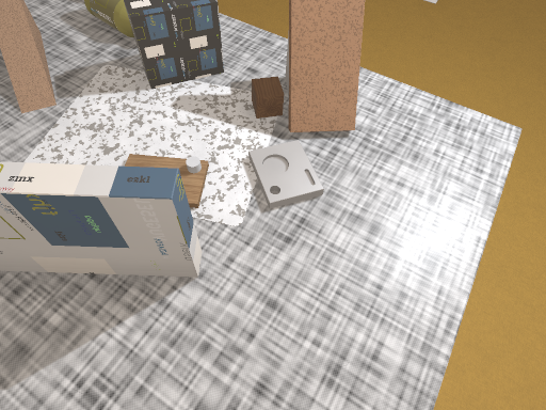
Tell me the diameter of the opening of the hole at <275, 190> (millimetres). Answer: 13
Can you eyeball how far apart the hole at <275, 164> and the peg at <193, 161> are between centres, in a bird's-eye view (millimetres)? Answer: 102
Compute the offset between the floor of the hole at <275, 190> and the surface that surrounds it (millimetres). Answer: 11
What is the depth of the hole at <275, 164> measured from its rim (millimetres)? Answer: 5
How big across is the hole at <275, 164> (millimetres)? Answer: 34
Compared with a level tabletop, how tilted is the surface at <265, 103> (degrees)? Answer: 90
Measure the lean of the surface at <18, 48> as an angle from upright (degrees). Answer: 68
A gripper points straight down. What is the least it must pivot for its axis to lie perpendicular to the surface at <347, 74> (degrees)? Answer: 58
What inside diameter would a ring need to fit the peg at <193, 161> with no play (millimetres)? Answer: 17
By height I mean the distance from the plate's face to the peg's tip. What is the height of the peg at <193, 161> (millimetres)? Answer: 12
